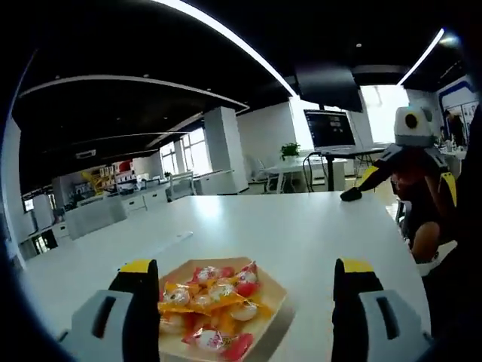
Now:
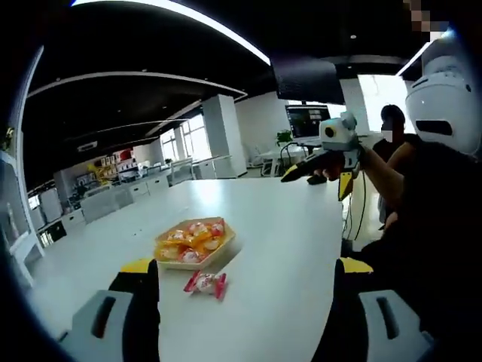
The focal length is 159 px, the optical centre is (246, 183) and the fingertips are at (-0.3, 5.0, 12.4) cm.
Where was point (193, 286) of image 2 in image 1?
out of view
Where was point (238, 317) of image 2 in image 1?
out of view
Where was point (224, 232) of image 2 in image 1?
[260, 286]
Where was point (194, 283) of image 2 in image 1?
out of view
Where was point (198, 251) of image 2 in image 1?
[221, 329]
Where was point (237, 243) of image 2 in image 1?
[287, 305]
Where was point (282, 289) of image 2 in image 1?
out of view
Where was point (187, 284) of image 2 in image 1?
out of view
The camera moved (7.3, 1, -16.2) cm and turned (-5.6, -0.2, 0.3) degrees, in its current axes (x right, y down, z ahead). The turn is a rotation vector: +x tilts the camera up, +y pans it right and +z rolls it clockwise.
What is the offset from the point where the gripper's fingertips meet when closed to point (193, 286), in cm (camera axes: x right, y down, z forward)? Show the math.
In image 1: out of view, so can't triangulate
Depth ≈ 21.1 cm
Right of the camera ≈ -8.6 cm
Down from the camera ≈ 16.9 cm
From the fingertips = (right, down, depth) - fingertips = (-8.6, 16.9, 21.1) - (-0.3, 5.0, 12.4) = (-8.3, 11.9, 8.7) cm
Between the fingers? no
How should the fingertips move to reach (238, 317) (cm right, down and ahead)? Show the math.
In image 1: out of view, so can't triangulate
Depth ≈ 16.1 cm
Right of the camera ≈ -1.1 cm
Down from the camera ≈ 18.5 cm
From the fingertips = (right, down, depth) - fingertips = (-1.1, 18.5, 16.1) - (-0.3, 5.0, 12.4) = (-0.8, 13.5, 3.7) cm
Between the fingers? no
